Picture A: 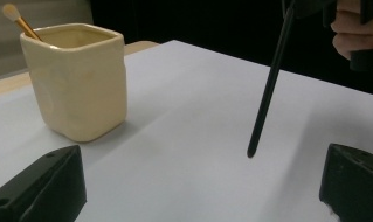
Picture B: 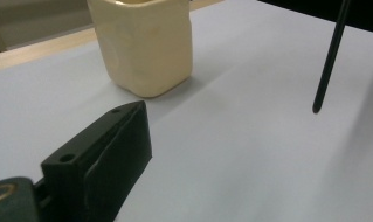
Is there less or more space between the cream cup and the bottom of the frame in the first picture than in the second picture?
Less.
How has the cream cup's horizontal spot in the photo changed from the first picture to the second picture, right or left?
Right.
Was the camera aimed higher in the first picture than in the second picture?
Yes.
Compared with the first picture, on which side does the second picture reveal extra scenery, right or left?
Left.
